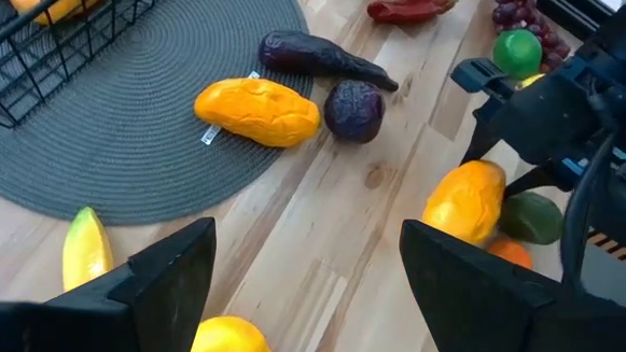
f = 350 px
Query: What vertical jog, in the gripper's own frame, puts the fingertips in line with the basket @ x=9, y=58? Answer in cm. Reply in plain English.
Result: In the gripper's frame, the vertical correction needed to align with the basket @ x=9, y=58 is 4.8 cm up.
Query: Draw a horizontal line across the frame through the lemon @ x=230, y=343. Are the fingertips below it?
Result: No.
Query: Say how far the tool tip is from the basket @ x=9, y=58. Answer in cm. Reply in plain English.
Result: The distance separating the basket @ x=9, y=58 from the fingertips is 34.5 cm.
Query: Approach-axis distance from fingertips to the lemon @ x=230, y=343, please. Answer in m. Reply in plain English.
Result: The forward offset of the lemon @ x=230, y=343 from the gripper's fingertips along the approach axis is 0.098 m.
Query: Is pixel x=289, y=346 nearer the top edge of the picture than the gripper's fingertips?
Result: No.
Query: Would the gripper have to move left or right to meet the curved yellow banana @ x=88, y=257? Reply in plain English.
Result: To bring the tool in line with the curved yellow banana @ x=88, y=257, nudge it left.
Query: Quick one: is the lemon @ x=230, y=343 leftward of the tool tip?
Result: yes
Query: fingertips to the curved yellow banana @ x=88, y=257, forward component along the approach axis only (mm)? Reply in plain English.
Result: The axial distance from the jaws to the curved yellow banana @ x=88, y=257 is 125 mm.
